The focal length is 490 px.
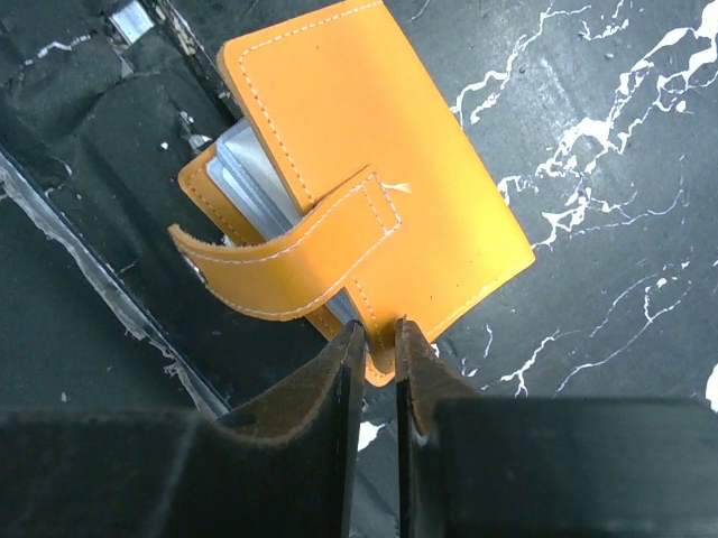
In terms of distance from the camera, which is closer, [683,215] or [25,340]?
[25,340]

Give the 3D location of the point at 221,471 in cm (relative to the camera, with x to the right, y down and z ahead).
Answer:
(-1.2, 1.7, 4.2)

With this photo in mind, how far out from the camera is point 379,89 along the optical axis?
0.459ft

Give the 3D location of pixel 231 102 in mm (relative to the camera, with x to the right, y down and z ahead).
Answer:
(-42, -55, 166)

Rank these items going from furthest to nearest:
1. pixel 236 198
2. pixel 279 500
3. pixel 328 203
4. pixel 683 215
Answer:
pixel 683 215 > pixel 236 198 > pixel 328 203 > pixel 279 500

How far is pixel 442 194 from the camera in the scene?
0.495 ft

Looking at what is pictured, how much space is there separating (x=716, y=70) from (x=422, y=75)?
13.3 cm

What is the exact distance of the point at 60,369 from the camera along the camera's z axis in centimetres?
17.1

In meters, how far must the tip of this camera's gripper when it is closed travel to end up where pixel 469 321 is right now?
0.06

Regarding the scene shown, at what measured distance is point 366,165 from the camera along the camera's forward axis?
13.6 cm

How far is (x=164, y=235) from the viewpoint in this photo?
0.561ft

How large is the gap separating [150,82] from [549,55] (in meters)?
0.14

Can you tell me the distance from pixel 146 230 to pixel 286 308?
75 millimetres

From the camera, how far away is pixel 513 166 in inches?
7.12

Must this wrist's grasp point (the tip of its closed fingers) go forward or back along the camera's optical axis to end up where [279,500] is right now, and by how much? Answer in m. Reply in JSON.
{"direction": "back", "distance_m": 0.094}

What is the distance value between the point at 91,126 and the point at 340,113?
0.281ft

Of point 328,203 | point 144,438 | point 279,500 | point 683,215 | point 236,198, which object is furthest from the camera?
point 683,215

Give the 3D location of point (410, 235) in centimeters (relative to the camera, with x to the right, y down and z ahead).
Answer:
(1.5, -1.0, 14.5)

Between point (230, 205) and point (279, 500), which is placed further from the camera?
point (230, 205)

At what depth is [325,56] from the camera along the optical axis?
0.13 m

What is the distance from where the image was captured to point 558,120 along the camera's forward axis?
18.0 centimetres

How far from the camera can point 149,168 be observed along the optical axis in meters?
0.17

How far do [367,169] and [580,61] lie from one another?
0.11 m

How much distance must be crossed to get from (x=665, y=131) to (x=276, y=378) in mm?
183

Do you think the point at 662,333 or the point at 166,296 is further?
the point at 662,333

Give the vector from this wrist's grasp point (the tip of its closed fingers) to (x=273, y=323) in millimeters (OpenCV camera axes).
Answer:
(-37, 1, 32)

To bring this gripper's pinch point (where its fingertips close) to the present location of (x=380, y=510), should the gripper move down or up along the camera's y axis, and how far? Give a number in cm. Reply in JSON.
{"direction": "down", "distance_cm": 8.2}
